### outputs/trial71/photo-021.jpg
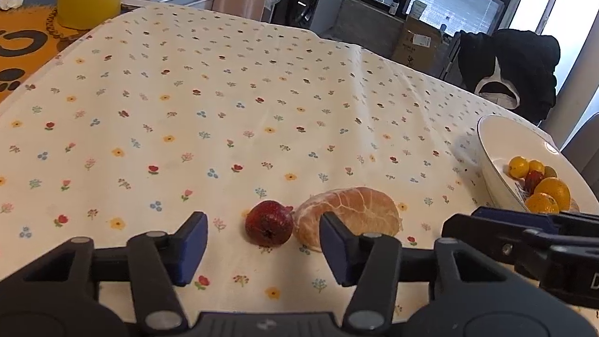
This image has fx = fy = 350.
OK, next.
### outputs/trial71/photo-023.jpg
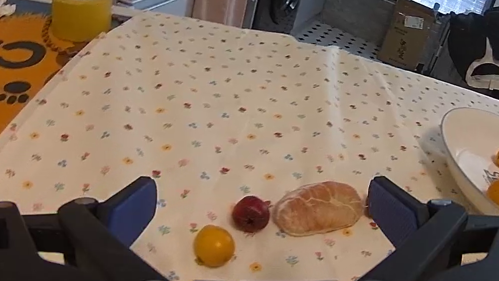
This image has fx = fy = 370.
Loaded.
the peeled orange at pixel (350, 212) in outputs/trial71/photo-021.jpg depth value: 7.6 inches
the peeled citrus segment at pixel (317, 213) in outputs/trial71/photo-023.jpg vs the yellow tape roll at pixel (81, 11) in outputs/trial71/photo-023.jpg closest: The peeled citrus segment
